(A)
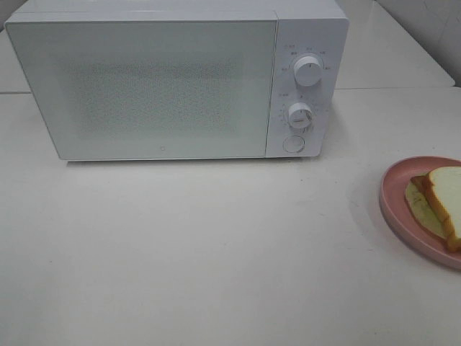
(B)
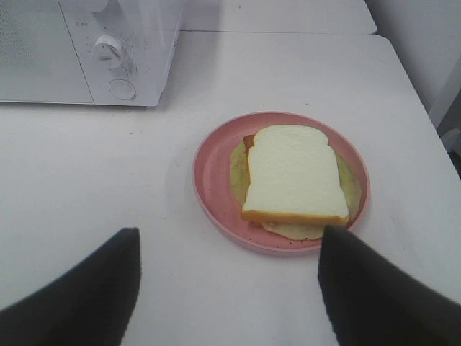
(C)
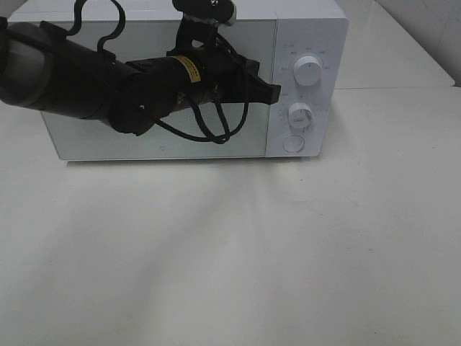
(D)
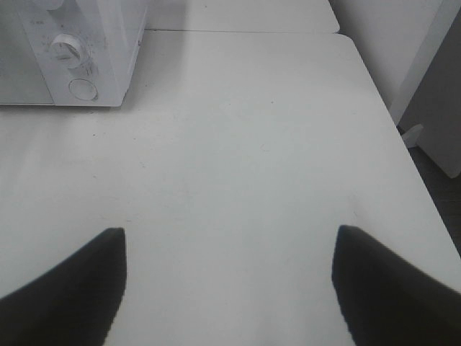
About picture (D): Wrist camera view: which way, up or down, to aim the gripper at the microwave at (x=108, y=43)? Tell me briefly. Up.
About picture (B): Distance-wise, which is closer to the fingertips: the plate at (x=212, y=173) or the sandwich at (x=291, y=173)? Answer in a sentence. The sandwich is the nearer one.
